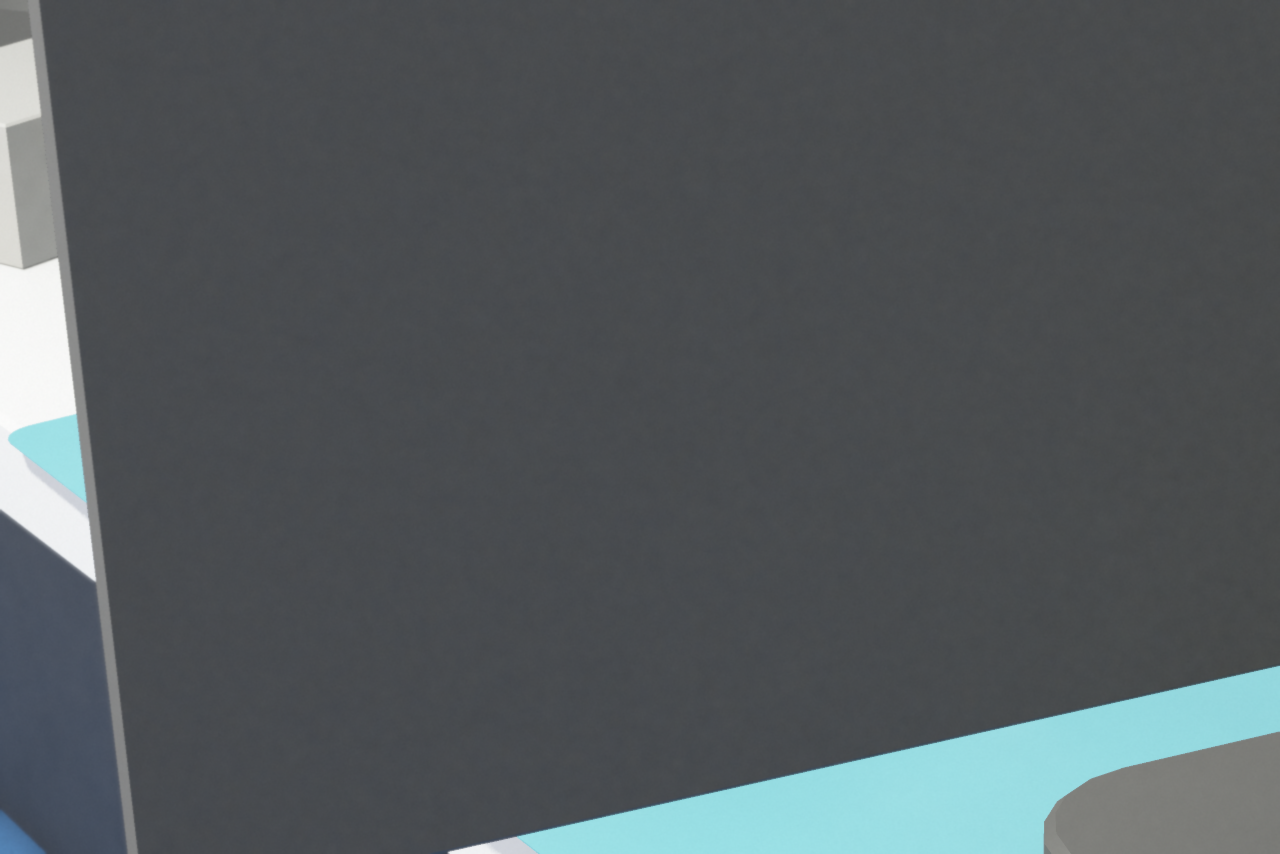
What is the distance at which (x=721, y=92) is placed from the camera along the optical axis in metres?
0.386

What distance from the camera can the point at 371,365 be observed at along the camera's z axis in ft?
1.251

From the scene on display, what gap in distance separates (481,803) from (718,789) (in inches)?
1.36

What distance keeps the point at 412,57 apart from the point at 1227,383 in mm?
131

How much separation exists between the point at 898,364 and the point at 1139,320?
37mm

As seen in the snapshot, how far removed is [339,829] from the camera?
0.402 metres

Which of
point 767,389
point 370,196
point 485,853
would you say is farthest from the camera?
point 485,853

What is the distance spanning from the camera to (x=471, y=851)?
1.990ft

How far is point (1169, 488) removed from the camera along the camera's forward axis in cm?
43.2

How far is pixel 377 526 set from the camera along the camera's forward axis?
38.9 centimetres

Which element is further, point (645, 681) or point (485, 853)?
point (485, 853)

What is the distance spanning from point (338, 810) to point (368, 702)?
15 mm

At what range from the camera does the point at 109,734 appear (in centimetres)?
197.3

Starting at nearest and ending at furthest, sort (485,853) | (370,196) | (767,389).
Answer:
(370,196) < (767,389) < (485,853)

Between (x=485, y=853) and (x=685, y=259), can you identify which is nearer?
(x=685, y=259)

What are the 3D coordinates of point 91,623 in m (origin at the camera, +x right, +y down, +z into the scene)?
(-0.349, 0.125, 1.952)

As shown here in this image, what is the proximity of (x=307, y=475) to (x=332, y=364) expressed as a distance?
0.58 inches

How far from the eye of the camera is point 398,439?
0.386 meters

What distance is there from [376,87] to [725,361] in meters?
0.061

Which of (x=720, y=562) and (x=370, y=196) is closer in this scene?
(x=370, y=196)

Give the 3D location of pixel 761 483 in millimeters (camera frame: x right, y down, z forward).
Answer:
(16, 8, 408)

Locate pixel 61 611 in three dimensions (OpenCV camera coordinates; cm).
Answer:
(-37.6, 12.0, 199.3)

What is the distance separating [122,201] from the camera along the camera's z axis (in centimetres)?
36.3
